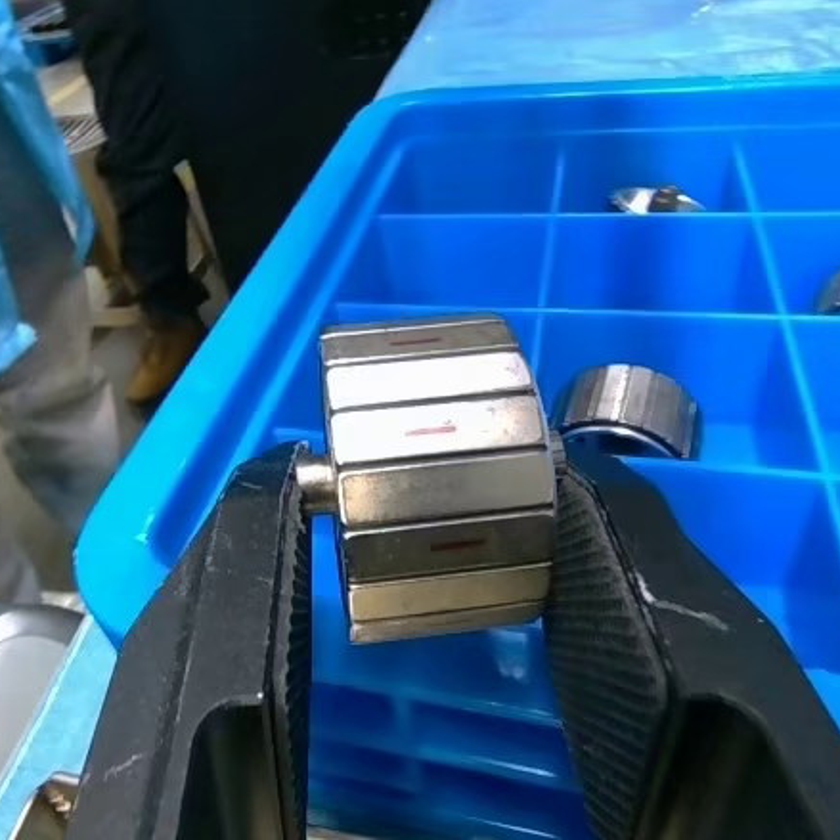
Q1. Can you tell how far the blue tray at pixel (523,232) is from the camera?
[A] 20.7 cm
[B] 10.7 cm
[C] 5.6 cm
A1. [A]

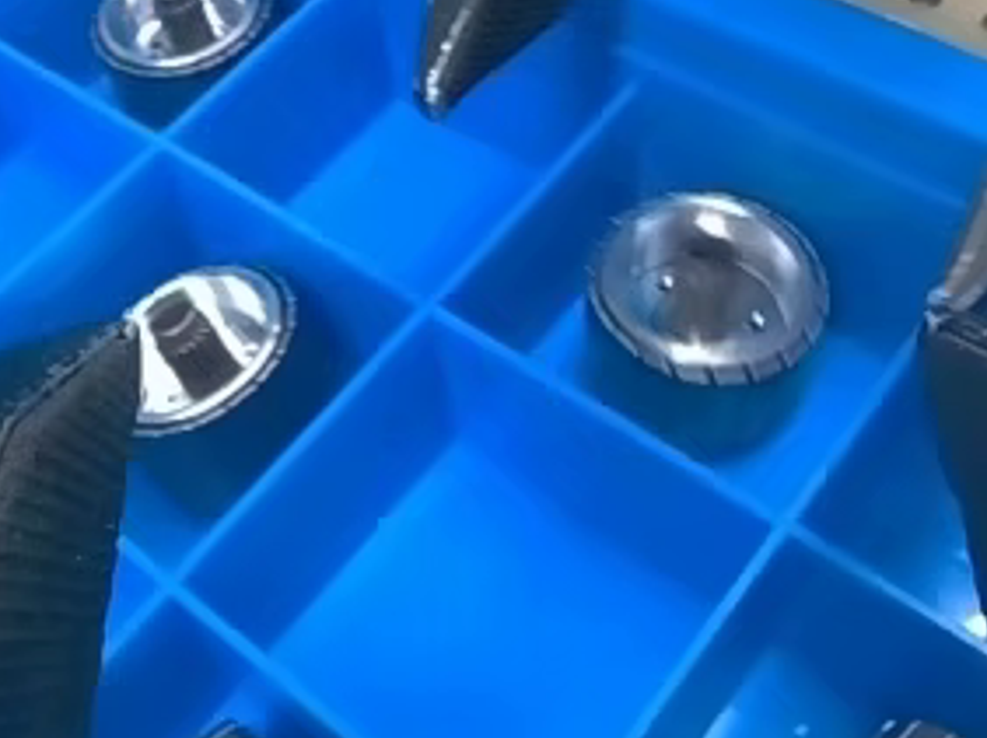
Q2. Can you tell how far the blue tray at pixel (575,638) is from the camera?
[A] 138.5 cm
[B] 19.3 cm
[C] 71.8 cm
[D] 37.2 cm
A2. [B]

